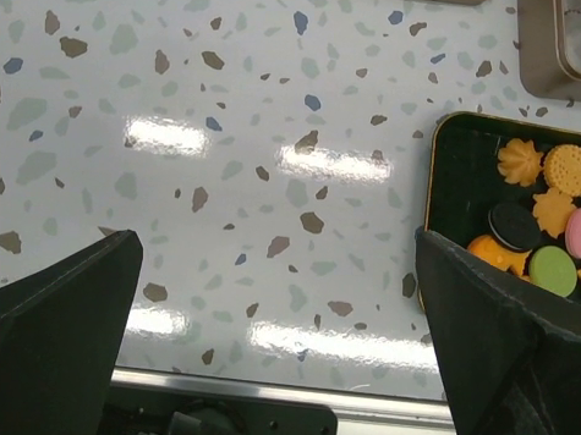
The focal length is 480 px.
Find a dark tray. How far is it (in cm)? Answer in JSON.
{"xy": [467, 182], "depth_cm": 42.0}
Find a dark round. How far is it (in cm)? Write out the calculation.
Pixel: (513, 225)
Edge pixels: (495, 206), (535, 247)
Apparent span = √((535 − 495)² + (247 − 206)²) = 57 px
Physical span ≈ 4.6 cm
Distance from the camera = focal length × physical span / apparent span = 480 × 4.6 / 57 = 38.7 cm
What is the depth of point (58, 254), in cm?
36.3
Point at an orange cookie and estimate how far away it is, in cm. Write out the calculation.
Pixel: (554, 207)
Edge pixels: (541, 227), (561, 192)
Apparent span = √((561 − 541)² + (227 − 192)²) = 40 px
Physical span ≈ 3.7 cm
Distance from the camera = focal length × physical span / apparent span = 480 × 3.7 / 40 = 44.4 cm
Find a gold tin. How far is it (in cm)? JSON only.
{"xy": [548, 77], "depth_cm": 41.5}
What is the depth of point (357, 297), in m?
0.39
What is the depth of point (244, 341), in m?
0.38
